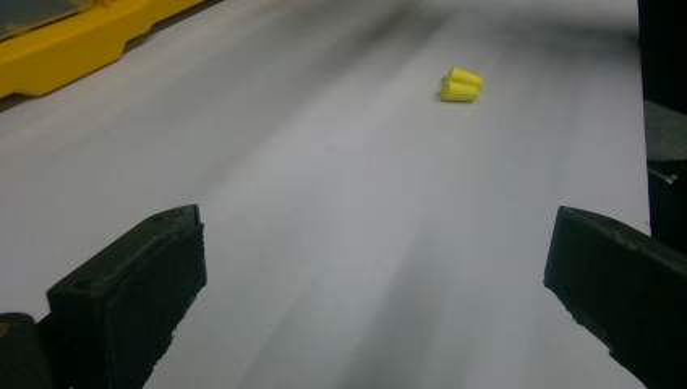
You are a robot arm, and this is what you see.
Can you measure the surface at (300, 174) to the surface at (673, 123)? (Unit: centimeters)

Approximately 173.3 centimeters.

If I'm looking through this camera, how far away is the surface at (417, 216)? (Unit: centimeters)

Approximately 16.9 centimeters.

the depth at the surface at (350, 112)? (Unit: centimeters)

Approximately 21.1 centimeters.

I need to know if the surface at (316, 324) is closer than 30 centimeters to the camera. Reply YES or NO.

YES.

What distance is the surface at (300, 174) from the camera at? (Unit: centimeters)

Approximately 17.6 centimeters.

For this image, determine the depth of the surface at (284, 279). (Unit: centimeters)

Approximately 14.1 centimeters.

